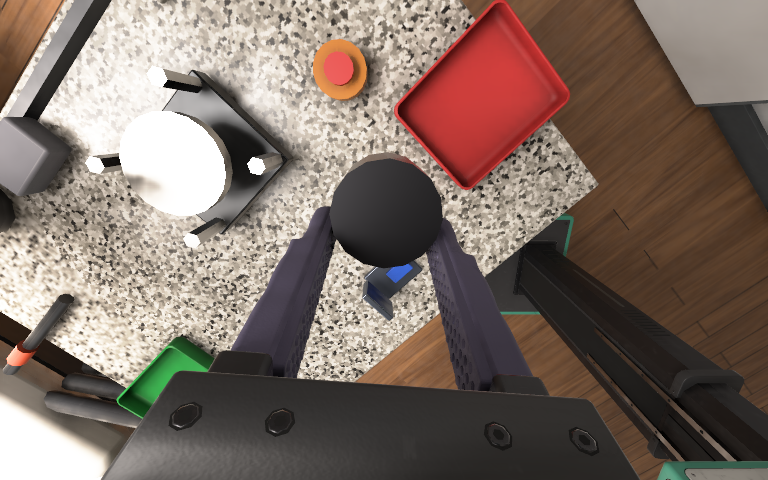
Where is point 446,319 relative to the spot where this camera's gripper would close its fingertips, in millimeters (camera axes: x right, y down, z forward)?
(23, 35, -55)

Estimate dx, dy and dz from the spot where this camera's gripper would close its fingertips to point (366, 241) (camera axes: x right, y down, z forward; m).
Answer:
(-0.007, 0.008, -0.030)

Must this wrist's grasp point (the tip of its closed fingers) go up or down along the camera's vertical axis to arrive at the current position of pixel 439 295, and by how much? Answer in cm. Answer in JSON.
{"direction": "down", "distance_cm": 2.9}

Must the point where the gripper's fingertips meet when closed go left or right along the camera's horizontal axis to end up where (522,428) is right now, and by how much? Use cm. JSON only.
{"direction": "right", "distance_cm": 2.5}

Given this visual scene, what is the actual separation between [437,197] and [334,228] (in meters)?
0.045

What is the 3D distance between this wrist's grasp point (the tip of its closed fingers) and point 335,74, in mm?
202

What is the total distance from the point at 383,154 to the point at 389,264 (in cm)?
5.1

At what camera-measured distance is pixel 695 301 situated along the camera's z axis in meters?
1.497

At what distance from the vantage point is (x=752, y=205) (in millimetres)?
1340

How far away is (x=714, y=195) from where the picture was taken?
1.323m

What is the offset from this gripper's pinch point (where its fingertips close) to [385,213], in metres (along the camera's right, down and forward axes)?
(0.001, -0.004, -0.034)

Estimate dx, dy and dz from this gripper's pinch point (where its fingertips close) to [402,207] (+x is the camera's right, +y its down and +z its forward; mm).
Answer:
(9, -6, -35)

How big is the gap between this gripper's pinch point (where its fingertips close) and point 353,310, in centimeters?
28.1

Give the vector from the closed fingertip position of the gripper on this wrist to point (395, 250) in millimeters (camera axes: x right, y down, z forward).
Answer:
(6, 12, -29)

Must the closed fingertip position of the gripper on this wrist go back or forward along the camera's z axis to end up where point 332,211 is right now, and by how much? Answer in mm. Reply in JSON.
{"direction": "back", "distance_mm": 35}

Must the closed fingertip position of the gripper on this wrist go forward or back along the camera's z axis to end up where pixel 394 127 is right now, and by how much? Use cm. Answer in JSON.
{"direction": "forward", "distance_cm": 18.0}

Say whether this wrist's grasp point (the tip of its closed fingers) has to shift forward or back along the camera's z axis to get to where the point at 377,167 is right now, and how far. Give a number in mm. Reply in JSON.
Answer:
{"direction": "back", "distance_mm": 41}

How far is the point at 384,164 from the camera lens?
0.417ft

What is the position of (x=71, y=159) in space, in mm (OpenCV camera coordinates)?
(-349, -90, 355)

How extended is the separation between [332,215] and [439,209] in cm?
4.5
